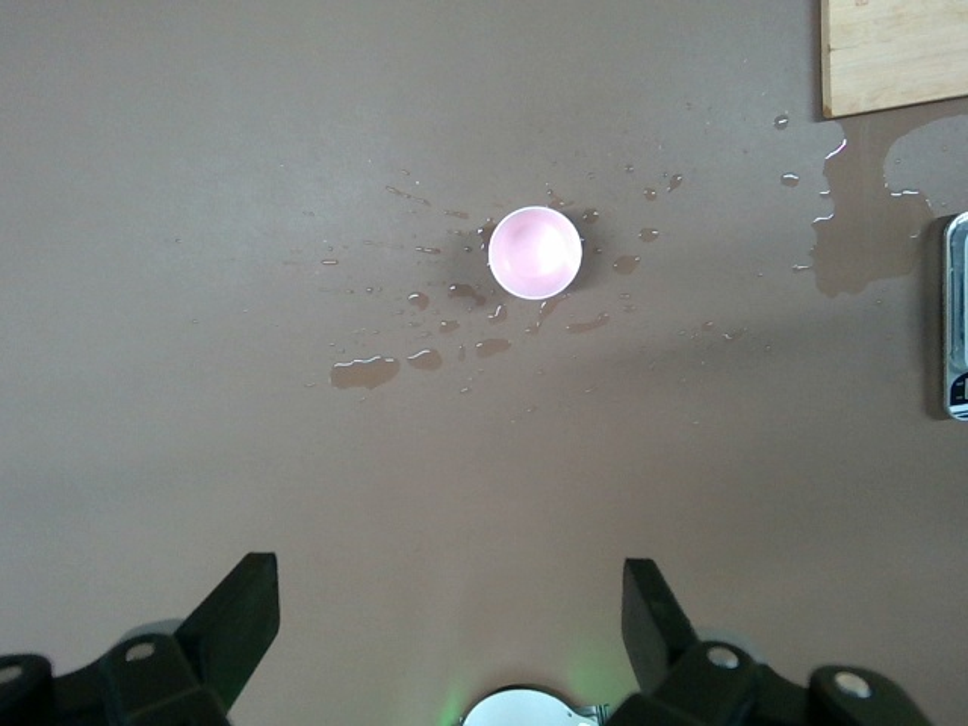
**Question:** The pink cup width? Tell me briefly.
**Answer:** In reality, the pink cup is 77 mm wide.

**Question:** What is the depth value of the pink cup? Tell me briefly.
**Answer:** The pink cup is at a depth of 502 mm.

